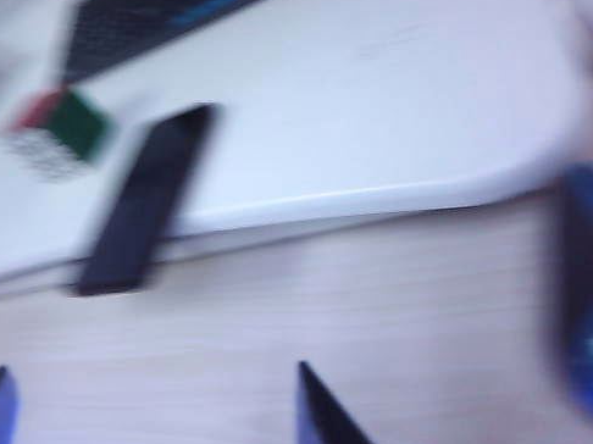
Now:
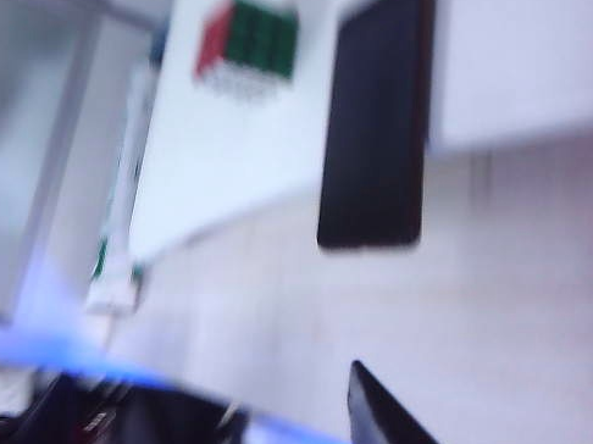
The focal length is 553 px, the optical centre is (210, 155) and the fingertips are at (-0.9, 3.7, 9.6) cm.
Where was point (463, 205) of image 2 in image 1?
[201, 287]
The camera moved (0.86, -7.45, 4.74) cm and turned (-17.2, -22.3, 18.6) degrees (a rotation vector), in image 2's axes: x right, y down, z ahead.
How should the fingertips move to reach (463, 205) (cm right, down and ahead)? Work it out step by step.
Same point in image 1: (201, 287)
Lens distortion: small
With the camera's turn undone = (201, 287) rotated by (17.2, 22.3, -18.6) degrees = (440, 82)
Shift in y = 82 − 205 = -123 px
Pixels from centre = 82 − 155 = -73 px
Depth = (focal length × move down − pixels from centre × move ahead) ÷ shift = (553 × (-7.45) − (-73) × 4.74) ÷ (-123) = (-4119.85 − (-346.02)) ÷ (-123) = -3773.83 ÷ (-123) = 30.7 cm
Right of the camera = (x − centre x) × depth ÷ focal length = (463 − 210) × 30.7 ÷ 553 = 14.0 cm
Down from the camera = (y − centre y) × depth ÷ focal length = (205 − 155) × 30.7 ÷ 553 = 2.8 cm
From the fingertips = (right, down, depth) − fingertips = (14.0, 2.8, 30.7) − (-0.9, 3.7, 9.6) = (14.9, -0.9, 21.1) cm
Between the fingers? no
